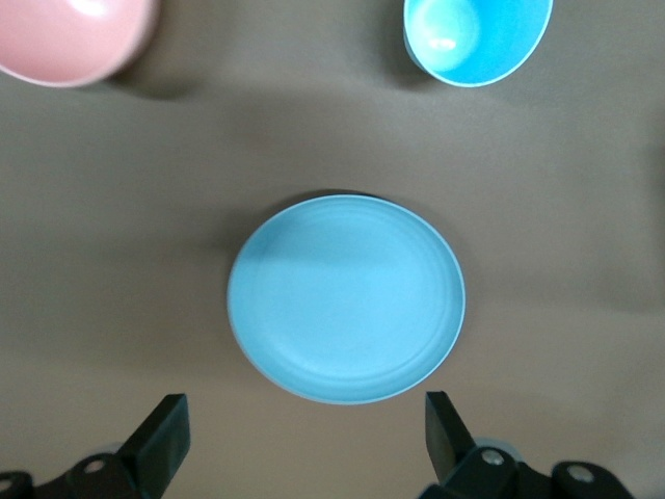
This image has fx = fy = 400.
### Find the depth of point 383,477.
That's 17.4 inches.

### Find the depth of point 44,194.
That's 13.5 inches.

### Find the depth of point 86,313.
That's 15.1 inches.

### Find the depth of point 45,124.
That's 12.7 inches.

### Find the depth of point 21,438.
That's 17.5 inches.

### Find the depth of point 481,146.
That's 12.4 inches.

